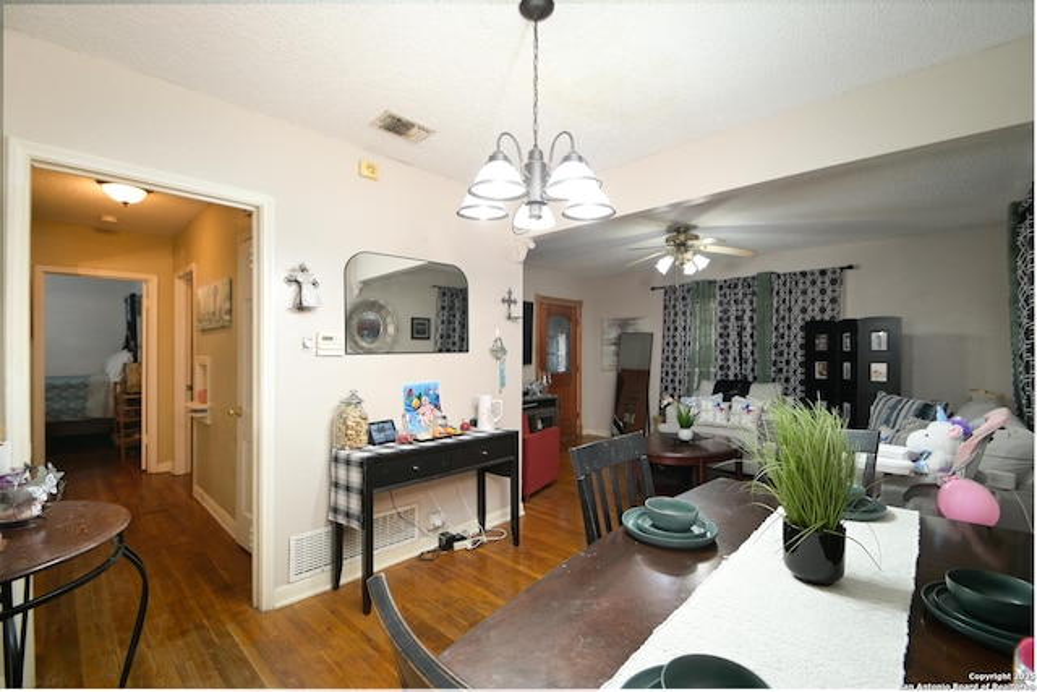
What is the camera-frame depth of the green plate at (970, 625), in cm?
85.1
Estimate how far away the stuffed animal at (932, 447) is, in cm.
245.3
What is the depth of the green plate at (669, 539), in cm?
129.8
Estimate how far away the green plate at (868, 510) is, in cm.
148.2
